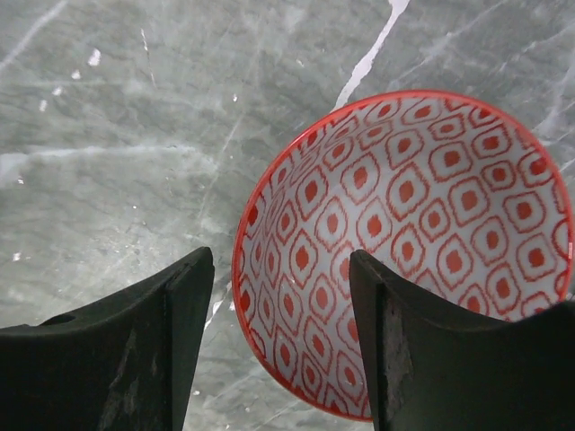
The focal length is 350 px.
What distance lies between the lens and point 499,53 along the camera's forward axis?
16.2 centimetres

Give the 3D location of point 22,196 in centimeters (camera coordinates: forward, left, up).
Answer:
(15.8, 12.2, 0.8)

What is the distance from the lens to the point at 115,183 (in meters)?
0.16

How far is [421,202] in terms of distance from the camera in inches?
6.24

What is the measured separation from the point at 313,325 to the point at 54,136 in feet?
0.46

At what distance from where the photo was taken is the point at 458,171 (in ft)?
0.47

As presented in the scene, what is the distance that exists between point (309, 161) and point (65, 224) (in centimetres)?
11.9

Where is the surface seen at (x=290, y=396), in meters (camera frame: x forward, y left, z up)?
(0.189, 0.002, -0.099)

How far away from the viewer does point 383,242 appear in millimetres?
167

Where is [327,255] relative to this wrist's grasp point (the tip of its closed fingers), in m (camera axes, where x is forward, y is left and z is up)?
(0.015, -0.019, -0.003)

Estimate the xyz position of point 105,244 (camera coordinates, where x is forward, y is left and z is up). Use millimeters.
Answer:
(165, 89, -15)

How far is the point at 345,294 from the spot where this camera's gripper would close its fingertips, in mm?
37

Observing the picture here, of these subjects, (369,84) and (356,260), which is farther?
(369,84)

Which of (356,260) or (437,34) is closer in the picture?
(356,260)

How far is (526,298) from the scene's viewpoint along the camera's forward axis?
0.432ft

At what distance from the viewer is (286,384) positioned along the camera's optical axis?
122 mm

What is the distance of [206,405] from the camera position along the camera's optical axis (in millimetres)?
187

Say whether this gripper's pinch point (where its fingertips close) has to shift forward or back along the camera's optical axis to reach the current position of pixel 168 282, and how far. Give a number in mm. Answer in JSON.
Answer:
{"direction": "back", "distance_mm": 47}

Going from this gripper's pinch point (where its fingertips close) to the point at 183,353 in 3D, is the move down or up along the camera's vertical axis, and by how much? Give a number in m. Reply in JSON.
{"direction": "down", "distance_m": 0.028}

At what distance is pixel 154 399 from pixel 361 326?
71mm

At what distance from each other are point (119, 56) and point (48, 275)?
0.350 feet

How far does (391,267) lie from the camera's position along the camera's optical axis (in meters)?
0.17

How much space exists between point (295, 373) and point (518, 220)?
10.1cm

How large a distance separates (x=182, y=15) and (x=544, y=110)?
17.3cm

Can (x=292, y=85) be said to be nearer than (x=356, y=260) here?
No
